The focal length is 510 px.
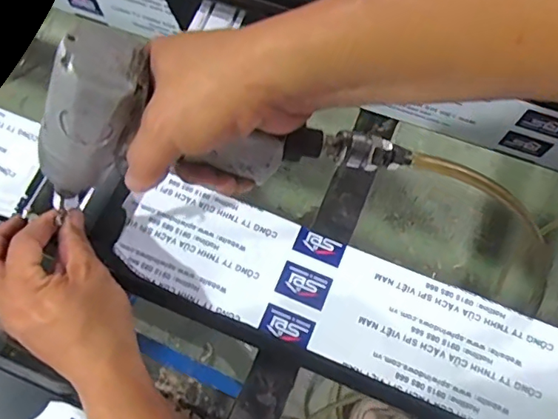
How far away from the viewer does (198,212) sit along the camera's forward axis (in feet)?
1.515

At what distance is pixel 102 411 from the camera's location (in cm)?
32.7

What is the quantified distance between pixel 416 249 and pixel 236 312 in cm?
103.5

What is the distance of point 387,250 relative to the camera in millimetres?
1375

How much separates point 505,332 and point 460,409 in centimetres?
7.4

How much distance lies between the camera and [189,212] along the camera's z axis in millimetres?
462

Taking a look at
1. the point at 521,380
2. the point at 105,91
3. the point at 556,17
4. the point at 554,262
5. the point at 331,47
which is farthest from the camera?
the point at 554,262

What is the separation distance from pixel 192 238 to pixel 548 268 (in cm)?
121.8

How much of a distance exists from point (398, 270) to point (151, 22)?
0.372 meters

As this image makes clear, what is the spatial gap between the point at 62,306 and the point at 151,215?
128 millimetres

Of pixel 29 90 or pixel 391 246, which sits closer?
pixel 391 246

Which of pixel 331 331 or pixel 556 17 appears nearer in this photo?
pixel 556 17

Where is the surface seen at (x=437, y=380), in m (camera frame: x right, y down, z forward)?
(0.128, 0.139, 0.413)

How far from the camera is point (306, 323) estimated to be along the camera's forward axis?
42.8cm

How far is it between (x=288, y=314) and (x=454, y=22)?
28.1cm

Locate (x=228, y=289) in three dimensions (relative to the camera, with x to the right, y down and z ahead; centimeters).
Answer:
(-4.4, 6.9, 43.9)

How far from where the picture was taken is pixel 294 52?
243 millimetres

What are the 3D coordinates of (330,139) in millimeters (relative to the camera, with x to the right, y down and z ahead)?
(33, -45, 326)

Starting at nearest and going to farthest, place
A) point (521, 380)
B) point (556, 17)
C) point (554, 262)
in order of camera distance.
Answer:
1. point (556, 17)
2. point (521, 380)
3. point (554, 262)

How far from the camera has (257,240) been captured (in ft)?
1.486

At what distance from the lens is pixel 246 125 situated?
0.266 meters

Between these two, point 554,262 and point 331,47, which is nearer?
point 331,47

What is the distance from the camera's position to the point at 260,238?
1.487 feet
